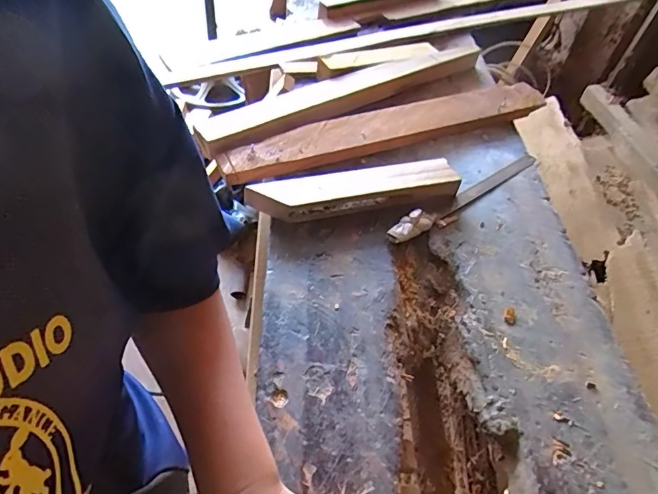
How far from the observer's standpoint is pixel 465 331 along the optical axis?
0.540 metres

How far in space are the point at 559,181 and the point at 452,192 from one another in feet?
2.018

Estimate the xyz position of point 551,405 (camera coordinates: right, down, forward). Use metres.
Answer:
(0.219, 0.157, 0.479)

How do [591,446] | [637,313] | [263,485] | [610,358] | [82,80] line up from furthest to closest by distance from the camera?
1. [637,313]
2. [610,358]
3. [591,446]
4. [263,485]
5. [82,80]

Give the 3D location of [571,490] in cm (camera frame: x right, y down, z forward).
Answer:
(21.3, 21.4, 42.7)

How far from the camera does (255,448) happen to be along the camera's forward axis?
33.4 cm

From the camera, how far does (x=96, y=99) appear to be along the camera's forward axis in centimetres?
21.1

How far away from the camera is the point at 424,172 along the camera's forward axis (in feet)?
2.147

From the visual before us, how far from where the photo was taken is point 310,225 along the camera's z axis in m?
0.620

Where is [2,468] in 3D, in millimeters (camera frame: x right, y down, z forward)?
(-116, 79, 167)

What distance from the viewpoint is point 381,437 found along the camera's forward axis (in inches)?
17.51

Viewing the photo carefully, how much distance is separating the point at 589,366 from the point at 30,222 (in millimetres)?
524

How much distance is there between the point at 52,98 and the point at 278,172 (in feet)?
1.473

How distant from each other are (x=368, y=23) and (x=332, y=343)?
802 mm

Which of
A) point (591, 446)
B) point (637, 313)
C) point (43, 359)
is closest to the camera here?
point (43, 359)

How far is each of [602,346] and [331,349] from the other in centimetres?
29.8

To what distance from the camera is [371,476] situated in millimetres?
421

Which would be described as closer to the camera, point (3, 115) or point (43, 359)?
point (43, 359)

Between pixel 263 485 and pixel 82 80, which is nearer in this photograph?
pixel 82 80

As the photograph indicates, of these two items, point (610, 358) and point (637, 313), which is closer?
point (610, 358)

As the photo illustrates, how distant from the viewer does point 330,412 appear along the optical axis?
0.457m

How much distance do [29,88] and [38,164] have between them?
0.117 ft

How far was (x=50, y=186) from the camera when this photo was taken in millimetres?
231
